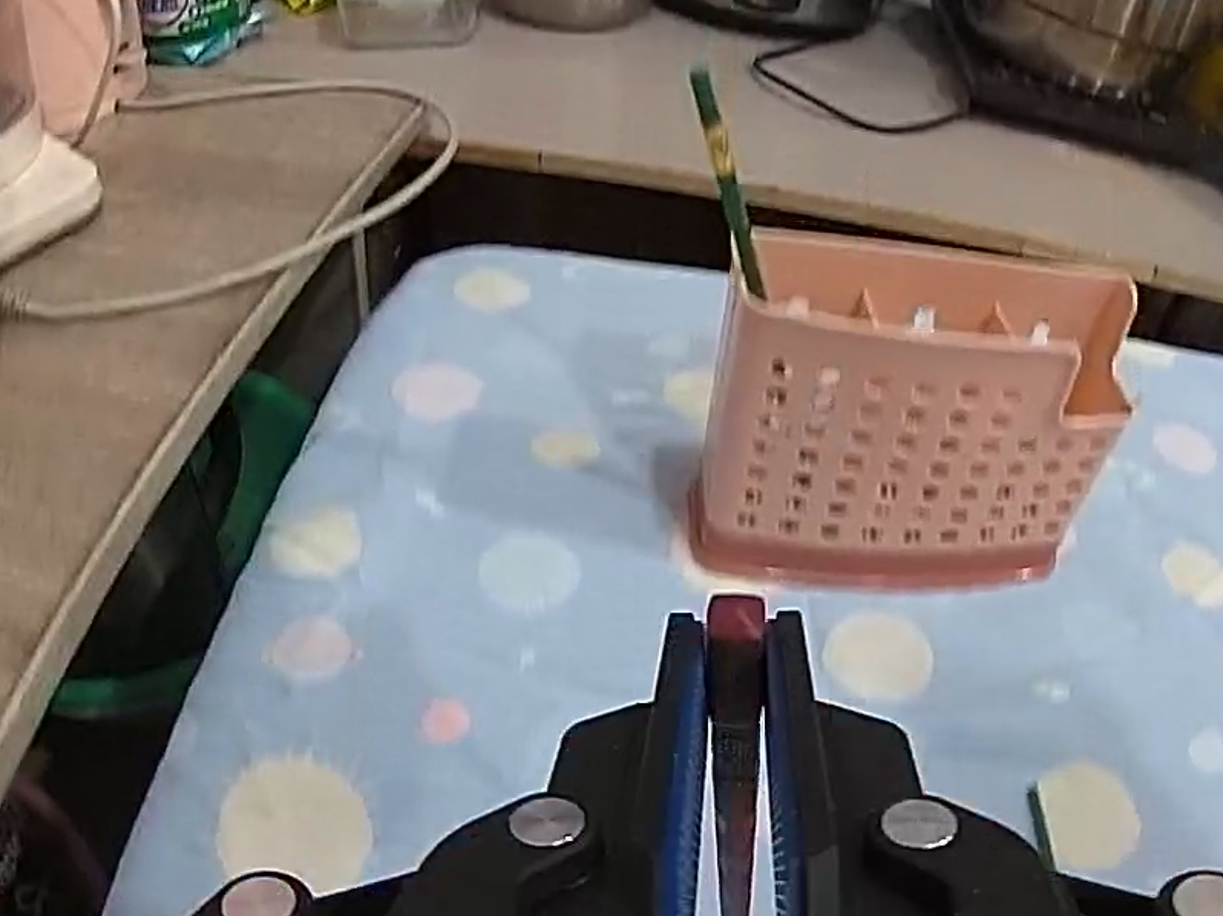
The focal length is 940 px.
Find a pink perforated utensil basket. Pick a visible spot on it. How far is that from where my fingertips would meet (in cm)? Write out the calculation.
Where the fingertips would meet: pixel (732, 638), depth: about 13.1 cm
Pink perforated utensil basket: pixel (909, 443), depth: about 38.6 cm
Ahead = object depth - fingertip depth = 38.6 - 13.1 = 25.5 cm
Right of the fingertips: about 7.3 cm
Down from the fingertips: about -1.4 cm
Distance = sqrt(ahead^2 + right^2 + down^2) = sqrt(25.5^2 + 7.3^2 + (-1.4)^2) = 26.6 cm
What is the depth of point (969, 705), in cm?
39.0
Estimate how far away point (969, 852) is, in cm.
7.4
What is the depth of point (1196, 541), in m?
0.491
